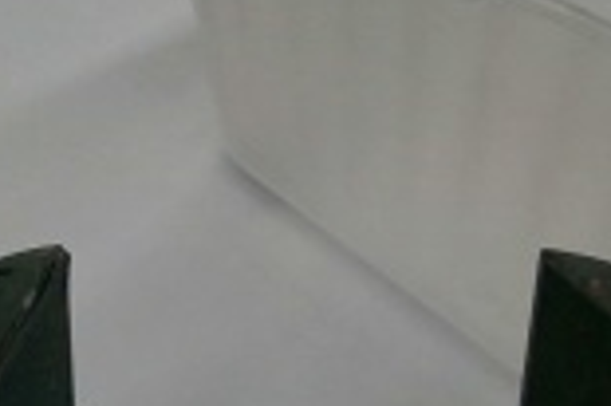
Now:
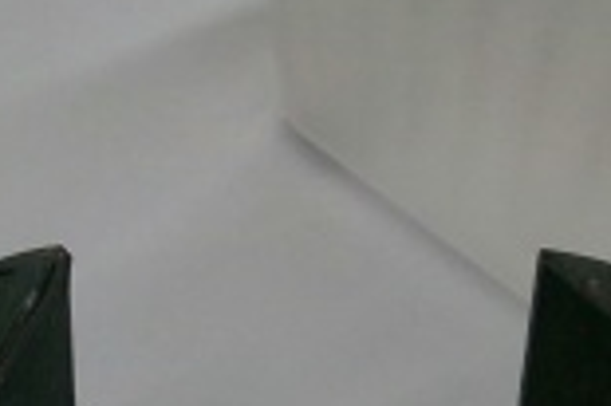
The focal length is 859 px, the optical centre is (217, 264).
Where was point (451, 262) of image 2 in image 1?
[401, 300]
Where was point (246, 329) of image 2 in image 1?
[187, 382]
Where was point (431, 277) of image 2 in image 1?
[381, 318]
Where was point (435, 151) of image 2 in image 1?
[377, 190]
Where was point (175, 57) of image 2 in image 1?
[114, 86]
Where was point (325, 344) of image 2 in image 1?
[270, 397]
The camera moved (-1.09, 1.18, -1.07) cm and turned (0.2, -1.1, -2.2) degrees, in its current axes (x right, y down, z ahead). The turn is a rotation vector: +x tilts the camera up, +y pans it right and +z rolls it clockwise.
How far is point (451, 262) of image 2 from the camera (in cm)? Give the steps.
Same point in image 1: (401, 300)
Lens distortion: small
With the camera's turn undone = (401, 300) rotated by (-0.2, 1.1, 2.2) degrees = (417, 311)
Disparity in y = 311 - 262 = 49 px
Pixels from centre = 311 - 264 = 47 px
Depth = (focal length * move down - pixels from centre * move ahead) / disparity = (859 * 1.18 - 47 * (-1.07)) / 49 = (1013.62 - (-50.29)) / 49 = 1063.91 / 49 = 21.7 cm
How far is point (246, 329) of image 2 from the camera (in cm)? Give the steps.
Same point in image 1: (187, 382)
Lens distortion: small
With the camera's turn undone = (187, 382) rotated by (-0.2, 1.1, 2.2) degrees = (199, 384)
Disparity in y = 384 - 329 = 55 px
Pixels from centre = 384 - 264 = 120 px
Depth = (focal length * move down - pixels from centre * move ahead) / disparity = (859 * 1.18 - 120 * (-1.07)) / 55 = (1013.62 - (-128.4)) / 55 = 1142.02 / 55 = 20.8 cm
